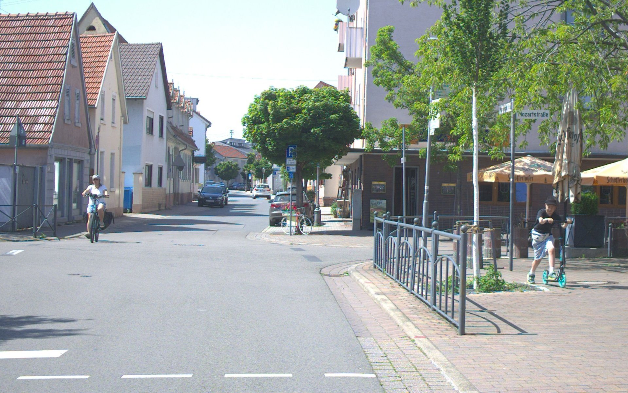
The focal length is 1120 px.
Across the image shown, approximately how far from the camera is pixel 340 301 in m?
14.8

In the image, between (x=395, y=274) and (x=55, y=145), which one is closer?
(x=395, y=274)

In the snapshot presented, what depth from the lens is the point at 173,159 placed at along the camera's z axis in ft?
212

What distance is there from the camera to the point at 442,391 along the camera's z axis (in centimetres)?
800

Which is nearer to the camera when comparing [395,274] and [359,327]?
[359,327]

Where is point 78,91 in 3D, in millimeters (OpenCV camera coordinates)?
(-8315, -3563, 39925)

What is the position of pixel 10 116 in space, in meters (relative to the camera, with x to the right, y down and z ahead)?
(-10.39, -2.62, 38.61)

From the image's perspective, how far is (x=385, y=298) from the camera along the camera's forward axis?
1476 centimetres

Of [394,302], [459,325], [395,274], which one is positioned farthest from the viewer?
[395,274]

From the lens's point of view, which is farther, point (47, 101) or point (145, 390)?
point (47, 101)

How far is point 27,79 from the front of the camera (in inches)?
1553

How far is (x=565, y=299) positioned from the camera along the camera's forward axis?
46.4 feet

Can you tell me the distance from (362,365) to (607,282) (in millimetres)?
8715

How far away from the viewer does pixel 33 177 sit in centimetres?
3458

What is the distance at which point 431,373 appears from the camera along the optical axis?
8.73 m

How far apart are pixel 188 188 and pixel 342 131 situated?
4005cm

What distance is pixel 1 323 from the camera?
41.1 feet

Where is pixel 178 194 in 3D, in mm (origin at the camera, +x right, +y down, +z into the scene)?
(-8046, 121, 67670)

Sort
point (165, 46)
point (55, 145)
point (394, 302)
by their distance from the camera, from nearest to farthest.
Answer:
point (394, 302), point (55, 145), point (165, 46)

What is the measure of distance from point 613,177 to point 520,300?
2017 centimetres

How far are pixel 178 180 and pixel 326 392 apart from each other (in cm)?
6084

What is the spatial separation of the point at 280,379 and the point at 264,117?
30387 mm

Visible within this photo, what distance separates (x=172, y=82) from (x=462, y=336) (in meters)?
54.2
